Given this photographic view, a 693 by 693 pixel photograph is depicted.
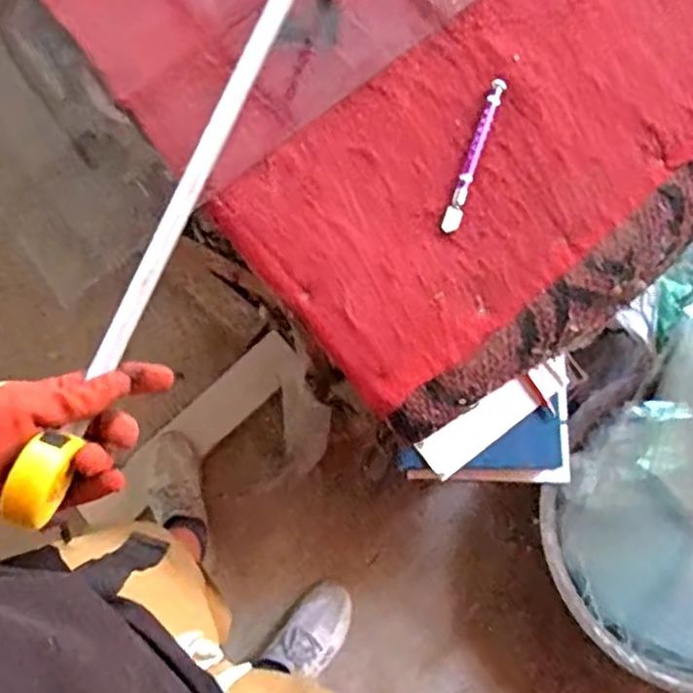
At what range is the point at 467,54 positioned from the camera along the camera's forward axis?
2.416 ft

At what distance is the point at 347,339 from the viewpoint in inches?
25.76

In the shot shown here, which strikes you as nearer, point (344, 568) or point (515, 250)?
point (515, 250)

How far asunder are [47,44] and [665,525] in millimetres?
1654

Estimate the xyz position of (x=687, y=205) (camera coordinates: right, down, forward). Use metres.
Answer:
(0.324, -0.134, 0.679)

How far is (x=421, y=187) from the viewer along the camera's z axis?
2.264 ft

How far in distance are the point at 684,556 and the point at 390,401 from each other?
2.838ft

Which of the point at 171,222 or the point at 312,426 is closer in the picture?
the point at 171,222

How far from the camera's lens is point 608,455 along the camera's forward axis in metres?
1.29

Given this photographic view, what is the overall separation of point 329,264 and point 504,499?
896 mm

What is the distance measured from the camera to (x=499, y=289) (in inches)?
25.63

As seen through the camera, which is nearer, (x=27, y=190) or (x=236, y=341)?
(x=236, y=341)

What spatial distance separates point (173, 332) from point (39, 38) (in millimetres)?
758

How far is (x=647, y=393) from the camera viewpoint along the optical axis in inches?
52.07

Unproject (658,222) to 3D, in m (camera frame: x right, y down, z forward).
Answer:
(0.293, -0.117, 0.671)

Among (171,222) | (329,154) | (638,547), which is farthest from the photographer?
(638,547)

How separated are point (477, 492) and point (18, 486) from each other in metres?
1.06

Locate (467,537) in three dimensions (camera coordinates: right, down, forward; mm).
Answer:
(238, 376, 1407)

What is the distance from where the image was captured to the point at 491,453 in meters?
1.12

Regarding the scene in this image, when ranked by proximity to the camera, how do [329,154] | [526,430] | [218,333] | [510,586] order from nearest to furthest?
[329,154] < [526,430] < [510,586] < [218,333]

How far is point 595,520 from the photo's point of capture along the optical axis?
1289 mm

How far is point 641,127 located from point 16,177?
1567mm

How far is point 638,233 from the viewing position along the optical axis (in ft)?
2.19
